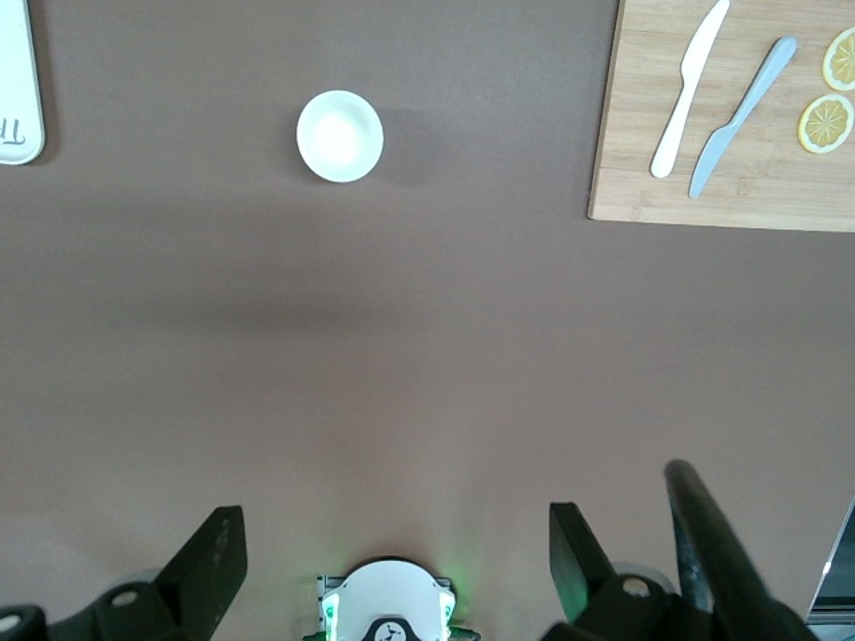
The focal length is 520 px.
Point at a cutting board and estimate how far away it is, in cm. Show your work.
Pixel: (767, 183)
Endpoints: (722, 27), (722, 225)
Size in pixels = 225 - 27 = 198 px
Physical size ≈ 20.1 cm
Depth = focal length * physical size / size in pixels = 520 * 20.1 / 198 = 52.8 cm
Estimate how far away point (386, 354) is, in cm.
61.4
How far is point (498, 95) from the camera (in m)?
0.528
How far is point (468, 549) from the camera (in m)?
0.724
